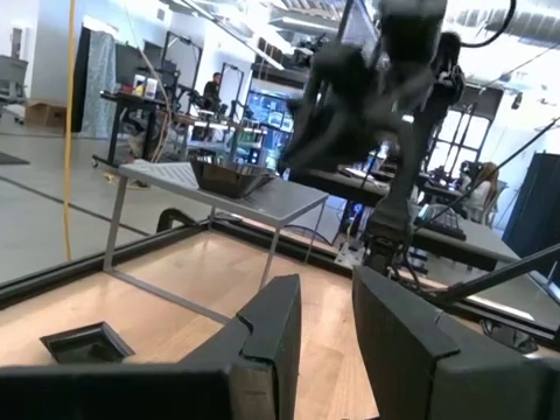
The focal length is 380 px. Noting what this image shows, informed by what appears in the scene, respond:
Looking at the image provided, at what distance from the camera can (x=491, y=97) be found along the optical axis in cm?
416.3

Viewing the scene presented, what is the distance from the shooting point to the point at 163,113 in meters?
4.28

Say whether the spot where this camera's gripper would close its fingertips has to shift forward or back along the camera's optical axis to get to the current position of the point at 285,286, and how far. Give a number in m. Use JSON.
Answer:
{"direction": "back", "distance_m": 0.019}

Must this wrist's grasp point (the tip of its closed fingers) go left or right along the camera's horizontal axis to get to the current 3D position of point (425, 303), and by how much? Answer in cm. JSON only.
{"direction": "right", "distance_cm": 1.8}

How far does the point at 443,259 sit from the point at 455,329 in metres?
1.12

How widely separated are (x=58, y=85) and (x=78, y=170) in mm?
1698

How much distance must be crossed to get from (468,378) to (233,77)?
4811 millimetres

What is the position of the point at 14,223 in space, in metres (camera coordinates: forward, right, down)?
(2.519, -1.760, 0.090)

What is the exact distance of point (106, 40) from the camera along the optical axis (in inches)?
162.58

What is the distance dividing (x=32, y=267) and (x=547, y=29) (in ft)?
15.38

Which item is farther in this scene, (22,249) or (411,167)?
(22,249)

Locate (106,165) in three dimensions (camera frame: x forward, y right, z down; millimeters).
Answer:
(4425, -2013, -521)

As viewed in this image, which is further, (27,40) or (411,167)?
(27,40)

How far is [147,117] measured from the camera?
13.977 feet

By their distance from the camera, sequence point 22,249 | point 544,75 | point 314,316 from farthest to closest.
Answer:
point 544,75
point 22,249
point 314,316

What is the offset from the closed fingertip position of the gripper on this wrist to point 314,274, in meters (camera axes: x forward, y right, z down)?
(0.620, 0.055, 0.105)

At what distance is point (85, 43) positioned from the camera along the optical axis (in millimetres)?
4319

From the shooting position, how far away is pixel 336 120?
1.262 ft

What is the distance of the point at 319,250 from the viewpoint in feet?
2.69

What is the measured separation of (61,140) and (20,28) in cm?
142.5

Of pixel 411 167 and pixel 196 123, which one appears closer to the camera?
pixel 411 167

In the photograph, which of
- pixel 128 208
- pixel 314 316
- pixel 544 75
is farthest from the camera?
pixel 544 75

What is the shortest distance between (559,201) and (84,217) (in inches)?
193.62

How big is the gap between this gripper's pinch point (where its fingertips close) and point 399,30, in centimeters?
34.1

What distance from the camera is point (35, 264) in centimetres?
210.0

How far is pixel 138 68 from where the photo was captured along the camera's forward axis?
4100 mm

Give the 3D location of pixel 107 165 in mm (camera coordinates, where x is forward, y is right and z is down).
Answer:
(4422, -1998, -520)
